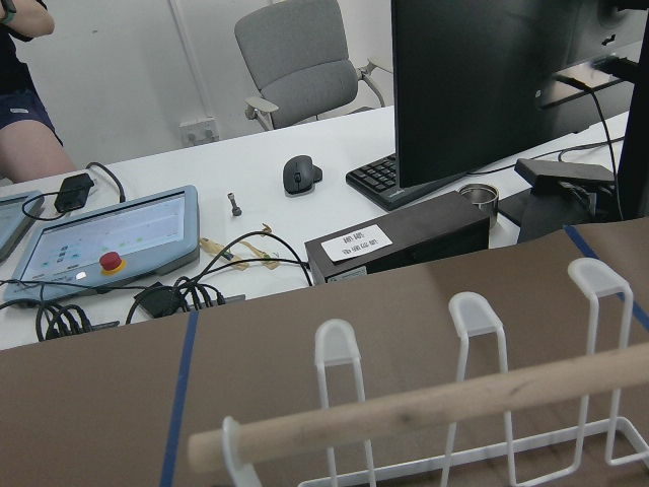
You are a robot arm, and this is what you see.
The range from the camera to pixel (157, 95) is 2.228 m.
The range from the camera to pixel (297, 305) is 0.472 m.
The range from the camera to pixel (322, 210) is 0.796 m.
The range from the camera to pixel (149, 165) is 1.056 m.
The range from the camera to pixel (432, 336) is 0.414 m.
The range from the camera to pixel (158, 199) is 0.856 m.
